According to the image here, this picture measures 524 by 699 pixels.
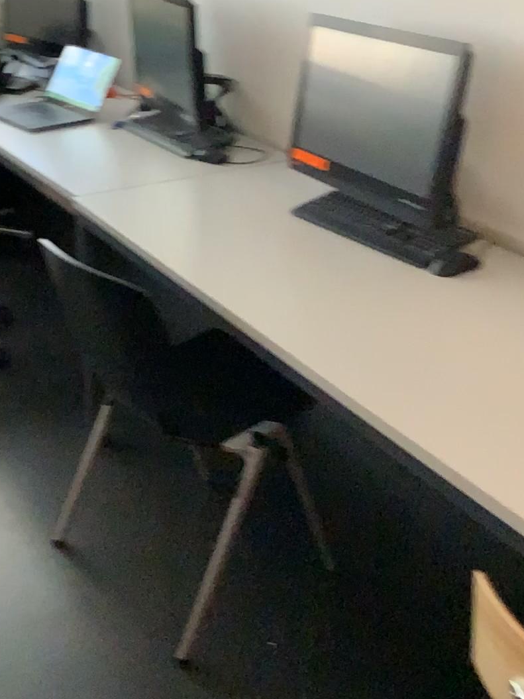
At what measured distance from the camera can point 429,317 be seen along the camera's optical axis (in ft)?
6.79

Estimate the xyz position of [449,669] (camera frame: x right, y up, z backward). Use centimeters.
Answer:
(37, -64, -225)

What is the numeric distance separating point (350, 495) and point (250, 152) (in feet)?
3.37

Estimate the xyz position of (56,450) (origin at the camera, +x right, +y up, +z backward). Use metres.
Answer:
(-0.57, -0.28, -2.97)

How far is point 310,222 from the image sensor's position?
252 centimetres

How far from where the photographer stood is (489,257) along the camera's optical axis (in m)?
2.35

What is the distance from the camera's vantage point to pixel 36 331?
11.8ft

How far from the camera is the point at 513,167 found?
2.31 m

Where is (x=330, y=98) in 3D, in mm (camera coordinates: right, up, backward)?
(161, 587, -2458)

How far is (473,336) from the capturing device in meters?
1.99

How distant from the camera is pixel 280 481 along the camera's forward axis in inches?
110

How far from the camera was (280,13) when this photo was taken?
293 cm

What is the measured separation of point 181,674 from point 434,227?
3.53 feet

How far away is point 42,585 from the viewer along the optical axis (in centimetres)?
244

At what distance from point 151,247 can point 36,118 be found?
132 centimetres
